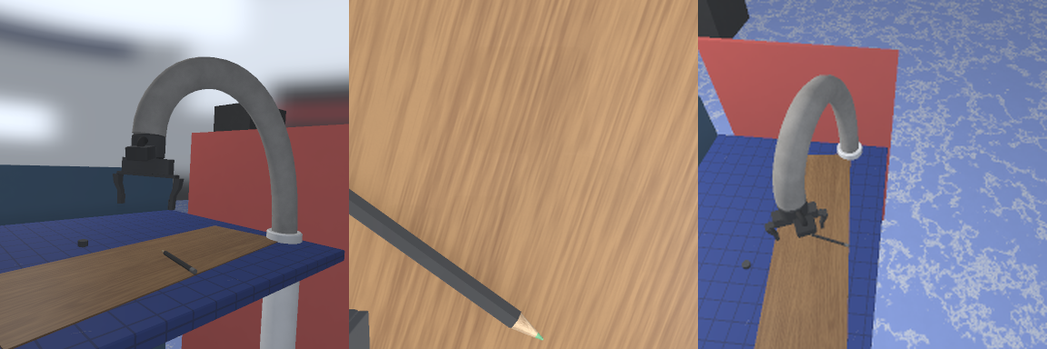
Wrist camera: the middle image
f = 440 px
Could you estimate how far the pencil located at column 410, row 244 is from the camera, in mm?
190
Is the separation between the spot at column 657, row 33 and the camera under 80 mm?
no
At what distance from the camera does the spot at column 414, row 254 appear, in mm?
191
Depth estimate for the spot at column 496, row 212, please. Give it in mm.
196
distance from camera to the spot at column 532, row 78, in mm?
187
